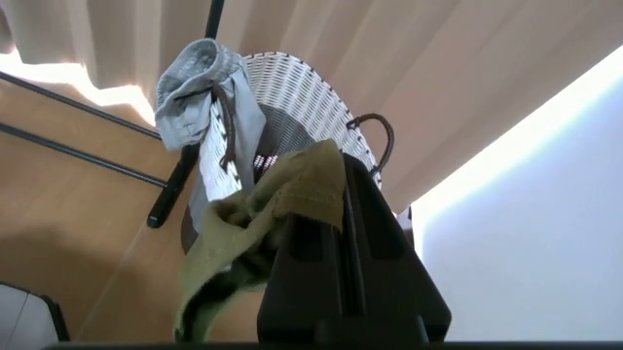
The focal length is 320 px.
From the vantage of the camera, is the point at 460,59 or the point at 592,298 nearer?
the point at 592,298

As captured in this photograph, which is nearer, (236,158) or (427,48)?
(236,158)

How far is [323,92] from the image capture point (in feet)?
2.218

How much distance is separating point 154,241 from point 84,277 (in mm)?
155

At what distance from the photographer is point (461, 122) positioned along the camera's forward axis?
0.918m

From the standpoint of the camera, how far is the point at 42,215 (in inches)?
27.69

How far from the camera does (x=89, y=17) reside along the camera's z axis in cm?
78.8

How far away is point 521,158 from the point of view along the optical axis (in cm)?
82.4

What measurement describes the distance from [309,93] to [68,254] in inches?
25.20

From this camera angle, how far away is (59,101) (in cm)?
85.3

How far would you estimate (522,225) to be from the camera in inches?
29.66

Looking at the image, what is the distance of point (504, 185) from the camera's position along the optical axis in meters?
0.841

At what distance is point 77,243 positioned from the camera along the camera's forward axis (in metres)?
0.702

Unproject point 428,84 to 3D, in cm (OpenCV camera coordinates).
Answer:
(32.8, -25.4, 86.5)

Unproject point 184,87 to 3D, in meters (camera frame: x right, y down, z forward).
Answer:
(-0.182, -0.129, 0.457)

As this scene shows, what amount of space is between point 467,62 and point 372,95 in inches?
10.31

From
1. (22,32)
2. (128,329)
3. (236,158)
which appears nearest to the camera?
(236,158)

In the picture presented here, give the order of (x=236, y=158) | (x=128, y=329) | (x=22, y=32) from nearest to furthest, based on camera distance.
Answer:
(x=236, y=158), (x=128, y=329), (x=22, y=32)

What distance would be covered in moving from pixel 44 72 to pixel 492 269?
1.314 m

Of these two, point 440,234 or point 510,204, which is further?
point 440,234

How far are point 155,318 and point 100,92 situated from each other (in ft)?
2.170

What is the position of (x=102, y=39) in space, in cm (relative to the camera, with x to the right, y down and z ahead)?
(-54.7, -36.2, 82.2)

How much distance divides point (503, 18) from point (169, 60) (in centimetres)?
85.5
